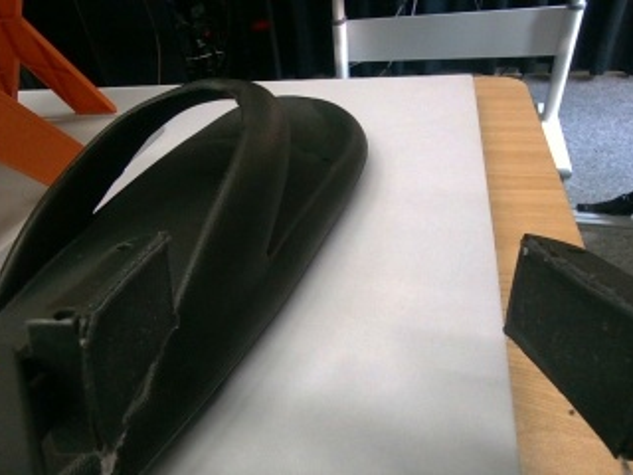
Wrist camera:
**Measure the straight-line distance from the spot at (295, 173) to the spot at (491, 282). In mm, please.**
103 mm

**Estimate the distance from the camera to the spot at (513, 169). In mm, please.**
278 mm

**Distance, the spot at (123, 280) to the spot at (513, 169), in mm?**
263 mm

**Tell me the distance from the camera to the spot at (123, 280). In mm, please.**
74 mm

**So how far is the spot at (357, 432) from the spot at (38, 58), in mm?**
353 mm

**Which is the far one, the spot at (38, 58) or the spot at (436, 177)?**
the spot at (38, 58)

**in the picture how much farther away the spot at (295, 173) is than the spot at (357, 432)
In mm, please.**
82 mm

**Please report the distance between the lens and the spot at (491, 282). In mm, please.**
180 mm

